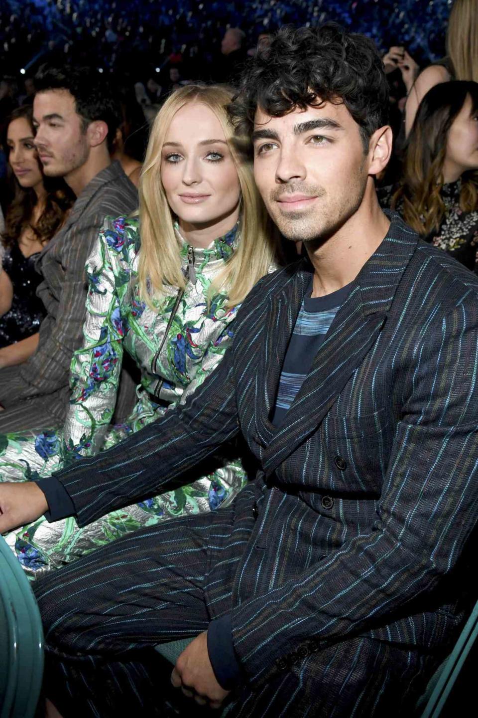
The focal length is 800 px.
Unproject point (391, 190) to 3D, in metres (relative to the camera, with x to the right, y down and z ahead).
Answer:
(0.57, -0.63, 2.99)

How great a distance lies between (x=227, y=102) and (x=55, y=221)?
1508mm

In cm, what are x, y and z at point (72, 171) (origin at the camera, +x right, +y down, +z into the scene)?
(-67, -75, 319)

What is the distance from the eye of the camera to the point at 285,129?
5.02ft

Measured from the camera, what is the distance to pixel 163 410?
2109mm

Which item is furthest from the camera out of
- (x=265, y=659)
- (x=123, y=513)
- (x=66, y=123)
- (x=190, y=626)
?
(x=66, y=123)

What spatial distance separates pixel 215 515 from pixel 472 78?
2300 mm

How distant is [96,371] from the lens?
208 centimetres

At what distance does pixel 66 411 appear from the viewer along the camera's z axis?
7.20 ft

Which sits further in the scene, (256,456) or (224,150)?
(224,150)

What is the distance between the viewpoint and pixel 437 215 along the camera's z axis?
105 inches

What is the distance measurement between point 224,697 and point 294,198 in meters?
0.90

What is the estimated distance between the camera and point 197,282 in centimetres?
205

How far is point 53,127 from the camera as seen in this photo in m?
3.14

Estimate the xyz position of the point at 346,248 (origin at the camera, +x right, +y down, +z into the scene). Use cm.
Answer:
(21, -21, 153)

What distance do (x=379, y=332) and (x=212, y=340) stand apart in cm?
67

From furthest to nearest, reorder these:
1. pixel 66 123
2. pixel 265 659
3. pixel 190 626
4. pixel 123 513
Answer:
pixel 66 123 → pixel 123 513 → pixel 190 626 → pixel 265 659

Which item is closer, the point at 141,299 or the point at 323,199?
the point at 323,199

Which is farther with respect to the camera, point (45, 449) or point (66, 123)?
point (66, 123)

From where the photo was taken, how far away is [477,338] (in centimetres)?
128

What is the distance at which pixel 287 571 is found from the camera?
1.45m

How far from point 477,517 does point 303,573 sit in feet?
0.99

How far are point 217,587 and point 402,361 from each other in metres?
0.57
